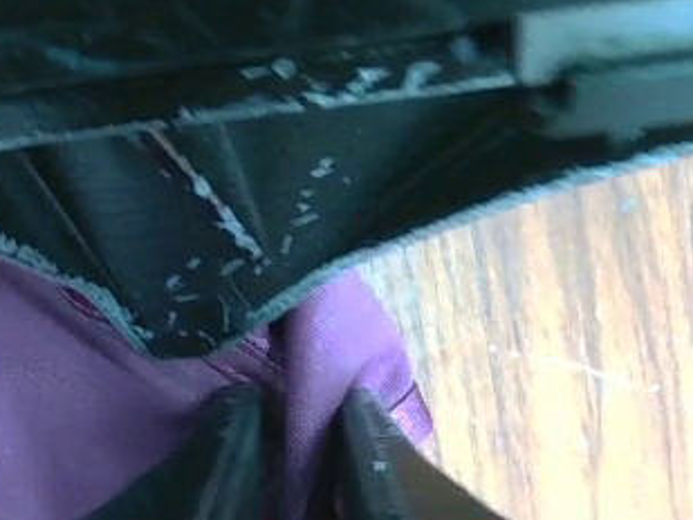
**What's the range from the camera to point (664, 460) in centimetres?**
Roughly 19.9 centimetres

**What's the range from the camera to point (501, 137) in centimetres?**
Roughly 8.6 centimetres

**What's the range from the camera to point (218, 164) in centimetres?**
Roughly 9.2 centimetres

**What's the range from the camera to point (613, 220) in centimetres?**
Roughly 17.8 centimetres

**What's the range from the camera to point (564, 144) in centimetres?**
Roughly 8.1 centimetres

